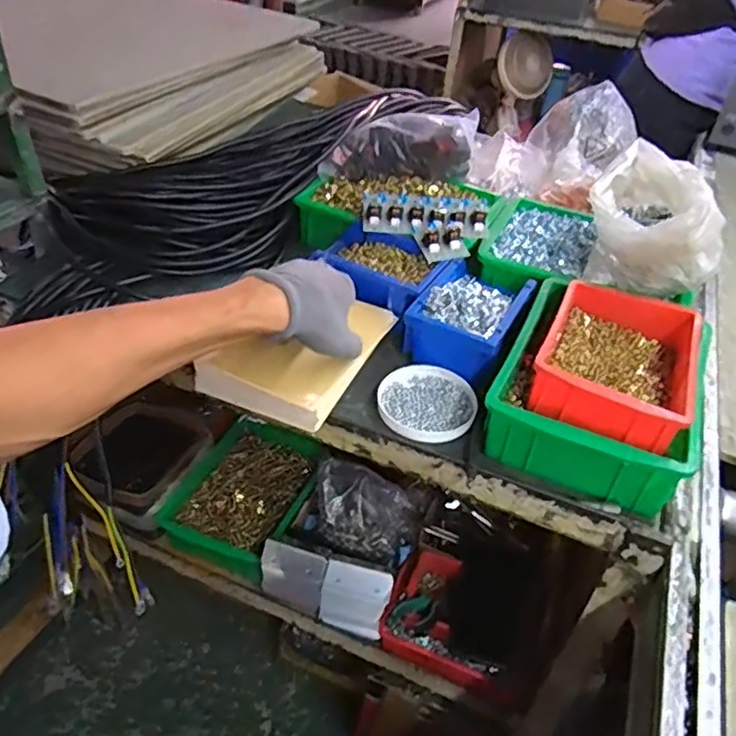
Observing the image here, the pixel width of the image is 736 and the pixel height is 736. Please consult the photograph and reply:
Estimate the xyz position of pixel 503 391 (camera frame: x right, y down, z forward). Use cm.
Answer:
(12.5, 2.2, 56.8)

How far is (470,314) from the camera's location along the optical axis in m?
0.648

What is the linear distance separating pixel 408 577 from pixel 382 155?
57.1cm

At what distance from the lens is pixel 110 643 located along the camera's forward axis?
3.769 feet

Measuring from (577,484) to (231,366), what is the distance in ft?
1.126

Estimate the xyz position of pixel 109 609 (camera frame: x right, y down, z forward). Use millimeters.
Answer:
(-492, 460, 1176)

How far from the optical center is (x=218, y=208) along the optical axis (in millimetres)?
806

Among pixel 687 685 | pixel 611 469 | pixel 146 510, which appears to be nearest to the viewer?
pixel 687 685

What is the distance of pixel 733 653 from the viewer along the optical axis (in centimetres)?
46.8

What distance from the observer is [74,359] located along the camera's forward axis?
1.297ft

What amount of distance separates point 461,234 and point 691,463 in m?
0.379

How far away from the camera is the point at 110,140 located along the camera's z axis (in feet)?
2.872

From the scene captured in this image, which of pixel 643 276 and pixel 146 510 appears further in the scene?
pixel 146 510

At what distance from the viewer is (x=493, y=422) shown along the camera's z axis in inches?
22.17

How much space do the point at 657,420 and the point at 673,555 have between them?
0.392 ft

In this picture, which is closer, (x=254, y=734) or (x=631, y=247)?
(x=631, y=247)

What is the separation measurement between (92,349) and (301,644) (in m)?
0.873

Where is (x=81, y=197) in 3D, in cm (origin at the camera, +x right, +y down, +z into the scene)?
(-36.2, -21.6, 78.2)

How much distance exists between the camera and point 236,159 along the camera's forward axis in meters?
0.886

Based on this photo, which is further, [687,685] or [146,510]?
[146,510]

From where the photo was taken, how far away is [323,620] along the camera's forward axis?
0.861 m

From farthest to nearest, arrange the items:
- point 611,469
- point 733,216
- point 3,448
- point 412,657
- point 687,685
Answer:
1. point 733,216
2. point 412,657
3. point 611,469
4. point 687,685
5. point 3,448

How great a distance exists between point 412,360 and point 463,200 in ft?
0.836
